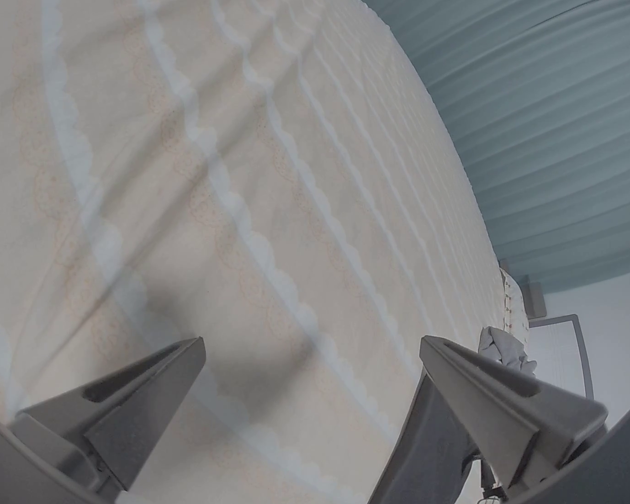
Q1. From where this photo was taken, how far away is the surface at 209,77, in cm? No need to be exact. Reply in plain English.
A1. Its depth is about 14 cm.

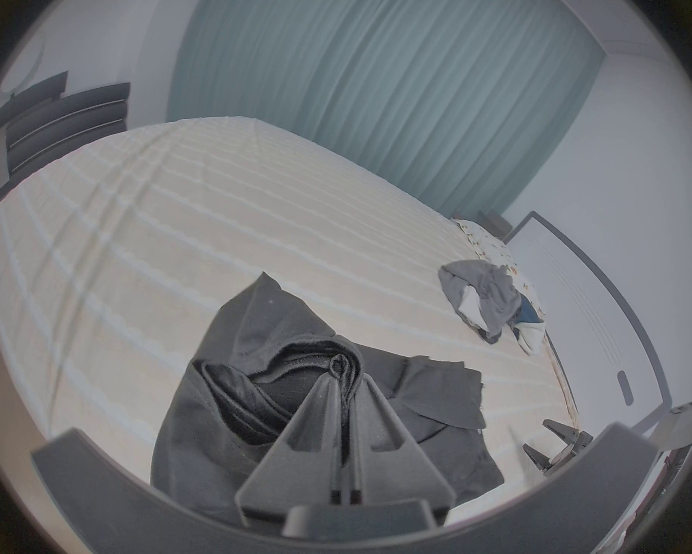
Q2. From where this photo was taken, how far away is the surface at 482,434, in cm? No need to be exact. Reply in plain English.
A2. Its depth is about 23 cm.

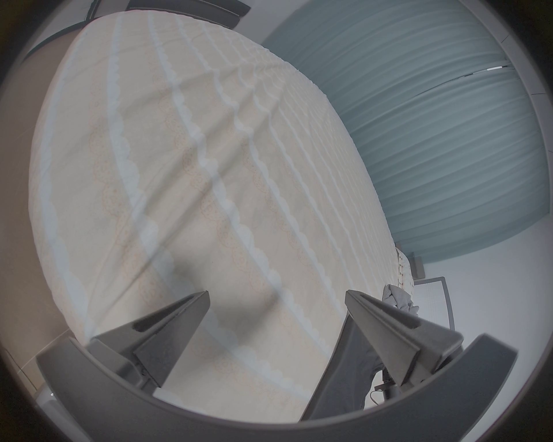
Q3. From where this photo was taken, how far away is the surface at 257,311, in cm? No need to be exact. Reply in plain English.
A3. Its depth is about 13 cm.

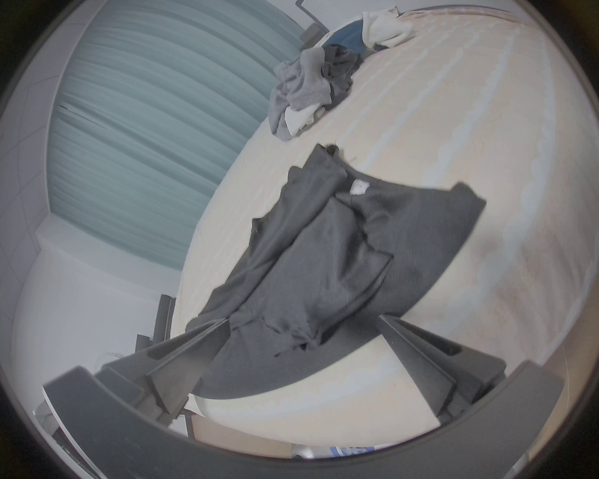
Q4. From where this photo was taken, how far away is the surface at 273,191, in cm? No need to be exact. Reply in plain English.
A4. Its depth is about 31 cm.

